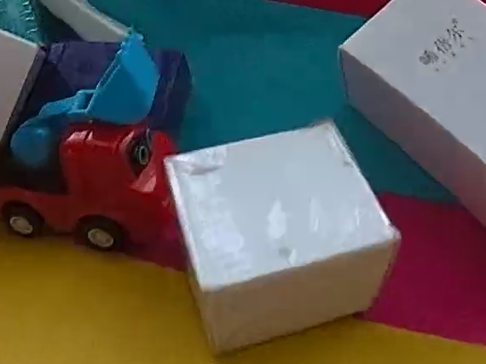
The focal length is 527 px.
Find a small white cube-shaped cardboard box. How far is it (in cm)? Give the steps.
Position in the image: (281, 232)
Edge pixels: (188, 257), (380, 207)
Size in the image = sqrt((380 - 188)^2 + (257 - 207)^2) = 198 px
Physical size: about 4.6 cm
Depth = focal length * physical size / size in the image = 527 * 4.6 / 198 = 12.2 cm
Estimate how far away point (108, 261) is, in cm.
15.3
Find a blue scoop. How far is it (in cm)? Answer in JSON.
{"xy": [123, 85], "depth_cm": 13.2}
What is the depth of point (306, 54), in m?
0.17
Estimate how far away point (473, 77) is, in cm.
12.6
